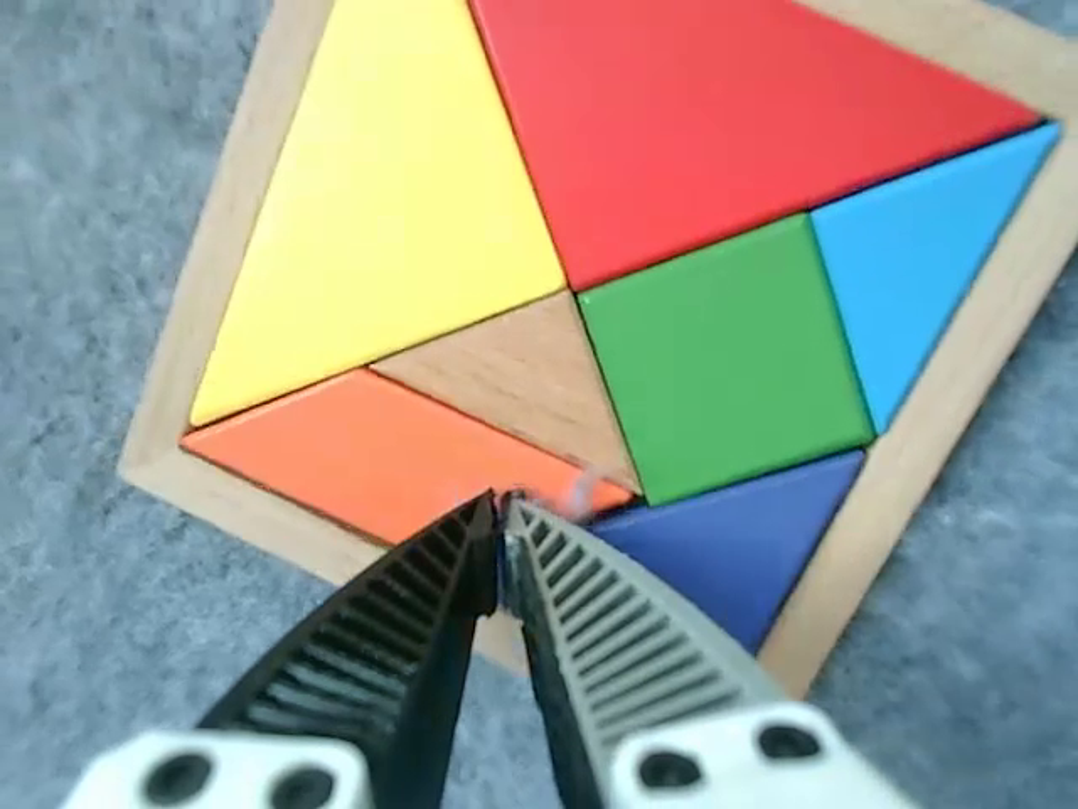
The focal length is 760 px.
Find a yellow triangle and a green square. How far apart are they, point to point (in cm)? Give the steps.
Yellow triangle: pixel (398, 235), depth ≈ 11.9 cm
Green square: pixel (720, 341), depth ≈ 11.5 cm
Difference across the image ≈ 5.2 cm
Depth difference = 11.9 - 11.5 = 0.4 cm
Total distance = √(difference across the image² + depth difference²) = √(5.2² + 0.4²) = 5.2 cm
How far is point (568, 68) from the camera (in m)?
0.112
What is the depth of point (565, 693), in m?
0.087
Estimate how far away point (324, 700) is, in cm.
8.4
